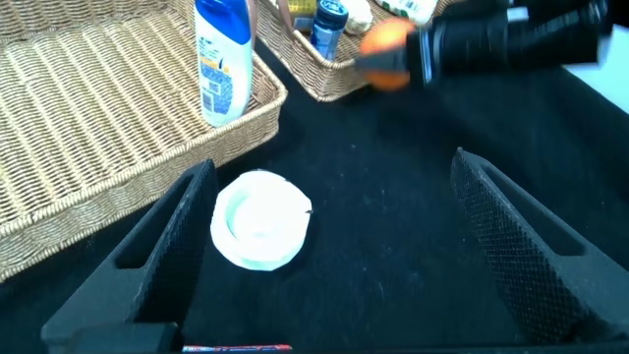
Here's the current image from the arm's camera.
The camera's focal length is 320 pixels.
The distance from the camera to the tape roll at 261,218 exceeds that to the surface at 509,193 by 24.5 cm.
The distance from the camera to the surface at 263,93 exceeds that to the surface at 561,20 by 17.2 cm.
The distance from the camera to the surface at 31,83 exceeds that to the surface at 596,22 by 15.3 cm.
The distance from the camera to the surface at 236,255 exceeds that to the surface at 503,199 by 22.3 cm.
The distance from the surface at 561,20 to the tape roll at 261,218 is 30.6 cm.
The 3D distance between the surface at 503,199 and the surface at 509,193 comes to 0.4 cm.
